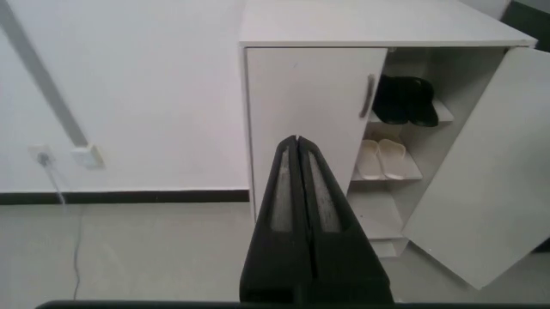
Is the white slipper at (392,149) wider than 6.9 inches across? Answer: no
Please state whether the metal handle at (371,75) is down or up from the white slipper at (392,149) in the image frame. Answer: up
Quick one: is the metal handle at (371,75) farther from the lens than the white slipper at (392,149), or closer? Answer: closer
